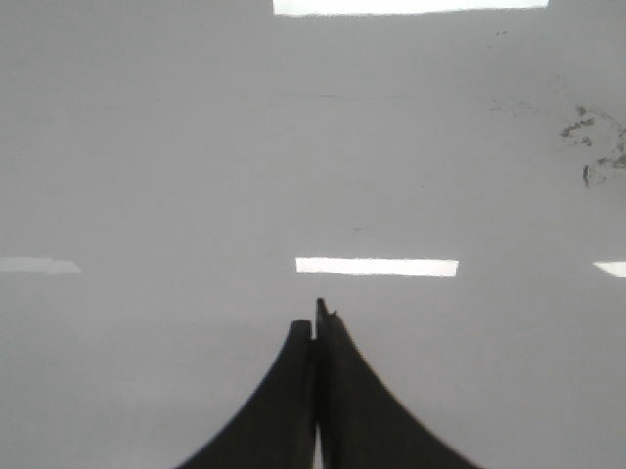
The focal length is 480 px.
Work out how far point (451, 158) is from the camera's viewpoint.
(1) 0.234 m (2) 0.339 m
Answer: 2
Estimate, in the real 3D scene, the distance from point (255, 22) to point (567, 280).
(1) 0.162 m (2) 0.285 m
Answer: 2
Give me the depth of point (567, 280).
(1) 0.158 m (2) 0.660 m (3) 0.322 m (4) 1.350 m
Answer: 3
